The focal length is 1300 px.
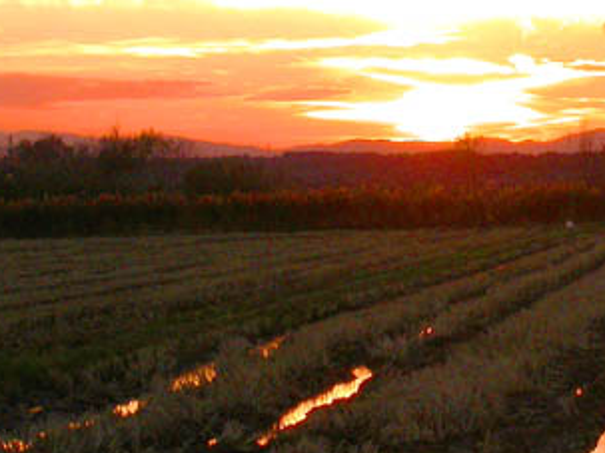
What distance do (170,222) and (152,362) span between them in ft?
163

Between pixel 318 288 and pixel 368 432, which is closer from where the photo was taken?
pixel 368 432

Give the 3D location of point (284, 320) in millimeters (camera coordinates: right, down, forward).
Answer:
(-259, 1375, 19060)

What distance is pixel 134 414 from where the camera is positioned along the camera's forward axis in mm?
11129

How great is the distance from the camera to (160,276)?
29421 mm

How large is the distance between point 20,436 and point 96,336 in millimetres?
6868

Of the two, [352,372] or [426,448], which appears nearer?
[426,448]

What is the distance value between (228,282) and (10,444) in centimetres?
1668

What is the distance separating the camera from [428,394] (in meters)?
11.3

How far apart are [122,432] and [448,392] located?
288 cm

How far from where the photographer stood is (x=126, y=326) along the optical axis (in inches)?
747

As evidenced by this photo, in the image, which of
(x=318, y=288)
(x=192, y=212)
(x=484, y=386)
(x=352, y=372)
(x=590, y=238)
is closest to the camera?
(x=484, y=386)

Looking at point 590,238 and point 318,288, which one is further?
point 590,238

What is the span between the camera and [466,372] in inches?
495

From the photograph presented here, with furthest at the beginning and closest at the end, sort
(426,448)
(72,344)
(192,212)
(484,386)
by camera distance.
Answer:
1. (192,212)
2. (72,344)
3. (484,386)
4. (426,448)

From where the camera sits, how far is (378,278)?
27351mm

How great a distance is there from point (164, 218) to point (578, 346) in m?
50.4

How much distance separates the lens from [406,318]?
722 inches

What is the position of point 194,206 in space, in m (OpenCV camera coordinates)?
(-5.21, -0.95, 64.24)

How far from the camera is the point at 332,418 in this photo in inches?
405

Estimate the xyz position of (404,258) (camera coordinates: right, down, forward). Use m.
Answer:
(2.69, 0.85, 34.28)

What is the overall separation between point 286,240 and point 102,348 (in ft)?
107

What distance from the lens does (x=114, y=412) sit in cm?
1178
